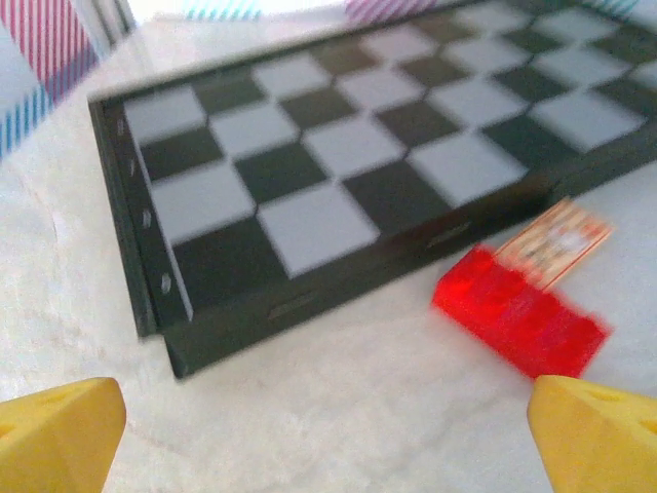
In the camera image, with column numbers increasing leftward, does the red block at pixel <518, 318> have a larger or smaller column number than the gripper?
[1] smaller [2] larger
[1]

Would tapping the red block at pixel <518, 318> from the left move it closer to the middle of the image?
[1] no [2] yes
[1]

